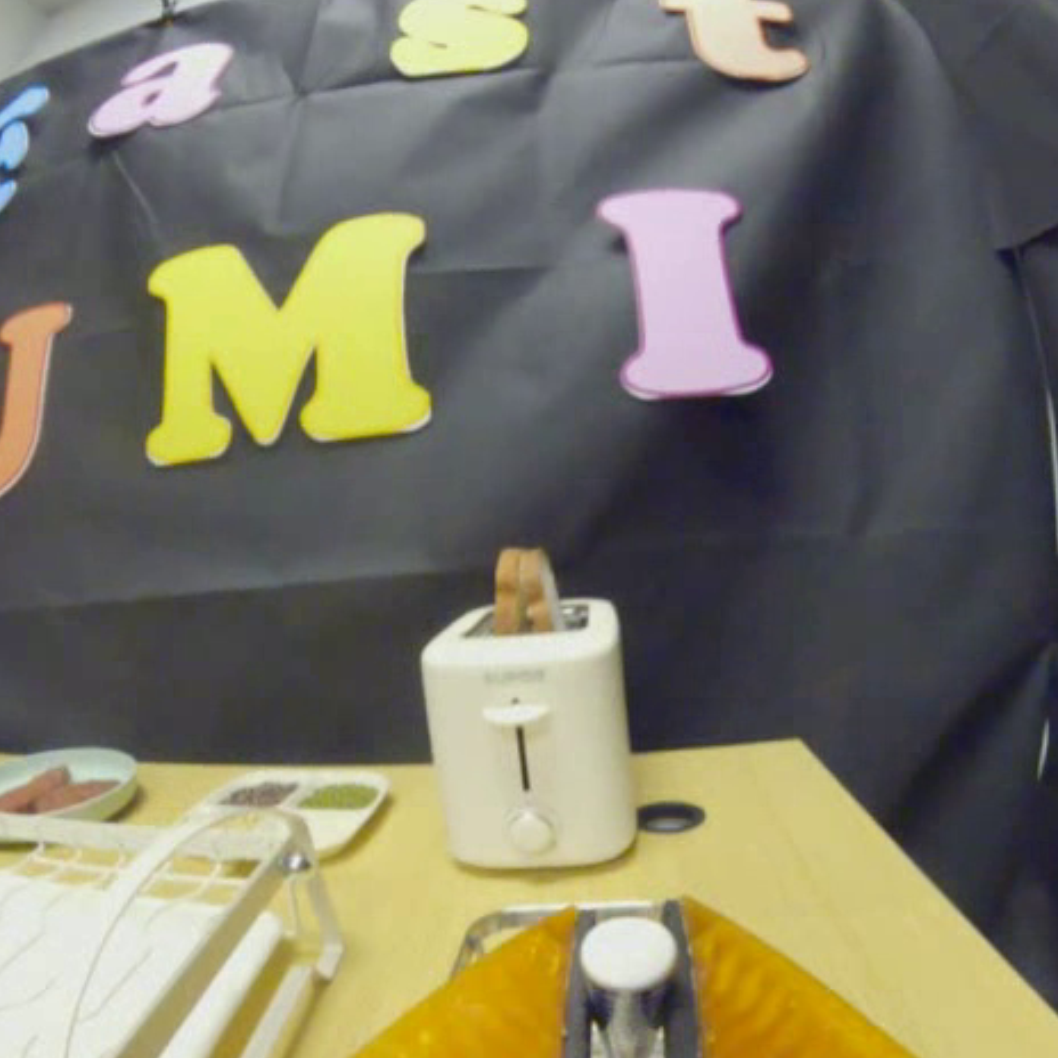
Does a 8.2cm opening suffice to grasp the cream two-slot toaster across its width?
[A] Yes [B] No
[B]

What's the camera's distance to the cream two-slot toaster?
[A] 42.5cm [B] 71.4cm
[A]

